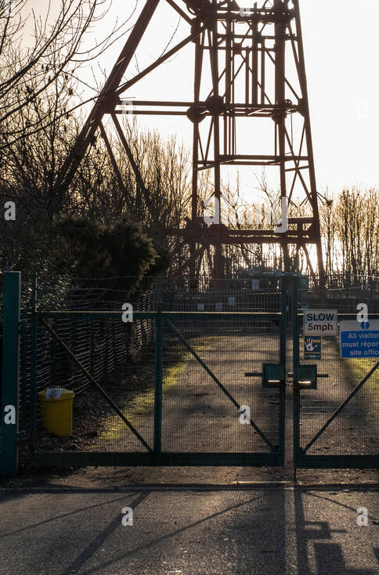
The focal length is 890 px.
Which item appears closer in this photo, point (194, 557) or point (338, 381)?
point (194, 557)

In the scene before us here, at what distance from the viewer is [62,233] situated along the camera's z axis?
1899 centimetres

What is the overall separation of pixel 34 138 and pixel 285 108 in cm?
1359

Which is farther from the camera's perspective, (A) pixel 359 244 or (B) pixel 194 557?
(A) pixel 359 244

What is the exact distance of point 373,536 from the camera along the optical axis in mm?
8252

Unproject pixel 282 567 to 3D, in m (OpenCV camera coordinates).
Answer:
(0.77, 2.30, 7.37)

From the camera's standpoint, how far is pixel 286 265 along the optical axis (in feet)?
112

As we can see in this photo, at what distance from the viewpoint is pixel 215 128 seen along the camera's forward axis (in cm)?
2838

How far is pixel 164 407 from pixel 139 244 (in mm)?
6739

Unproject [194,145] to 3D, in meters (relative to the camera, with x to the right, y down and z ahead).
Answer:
(0.17, -4.70, 29.20)

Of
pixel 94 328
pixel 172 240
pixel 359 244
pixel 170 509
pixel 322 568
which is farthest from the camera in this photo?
pixel 359 244

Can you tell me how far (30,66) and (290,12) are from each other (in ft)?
60.9

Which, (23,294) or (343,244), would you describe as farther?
(343,244)

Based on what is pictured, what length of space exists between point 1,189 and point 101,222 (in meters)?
5.77

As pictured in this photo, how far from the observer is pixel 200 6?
29214 mm

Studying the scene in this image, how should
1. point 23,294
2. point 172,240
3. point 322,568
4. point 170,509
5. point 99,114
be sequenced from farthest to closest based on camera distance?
point 172,240, point 99,114, point 23,294, point 170,509, point 322,568

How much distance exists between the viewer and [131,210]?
31.0m

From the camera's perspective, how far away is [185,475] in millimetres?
11289

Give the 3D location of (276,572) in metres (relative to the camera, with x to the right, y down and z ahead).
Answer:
(0.71, 2.30, 7.25)

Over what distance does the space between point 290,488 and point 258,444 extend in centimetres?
232

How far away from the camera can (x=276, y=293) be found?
57.3 ft

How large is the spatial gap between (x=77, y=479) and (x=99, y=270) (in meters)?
9.23

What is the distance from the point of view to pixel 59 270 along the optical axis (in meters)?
17.5
